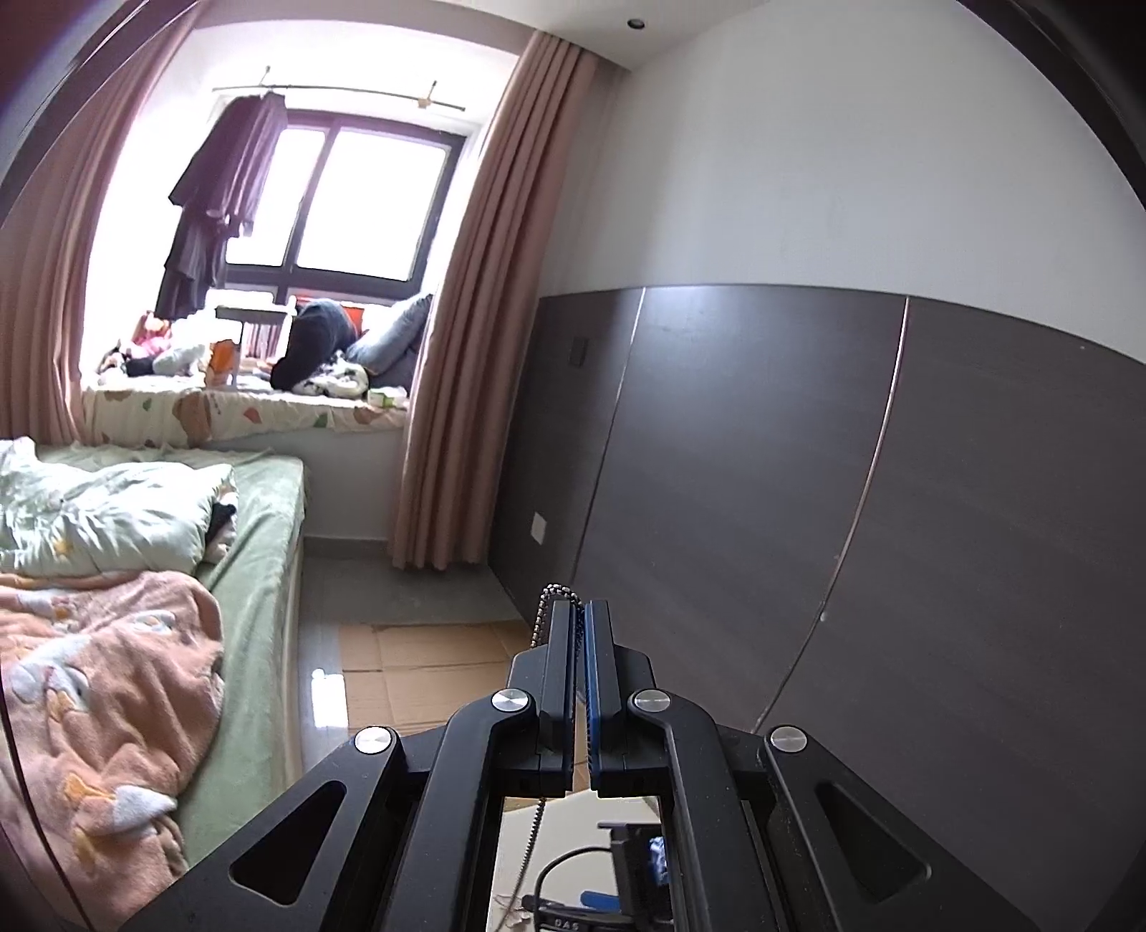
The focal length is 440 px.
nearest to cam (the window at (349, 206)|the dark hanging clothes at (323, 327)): dark hanging clothes
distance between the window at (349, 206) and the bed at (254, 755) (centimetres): 267.3
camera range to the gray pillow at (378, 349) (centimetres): 168.2
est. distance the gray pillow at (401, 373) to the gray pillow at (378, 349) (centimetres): 17.1
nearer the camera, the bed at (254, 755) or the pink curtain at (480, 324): bed
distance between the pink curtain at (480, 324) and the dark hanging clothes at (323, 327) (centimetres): 78.5
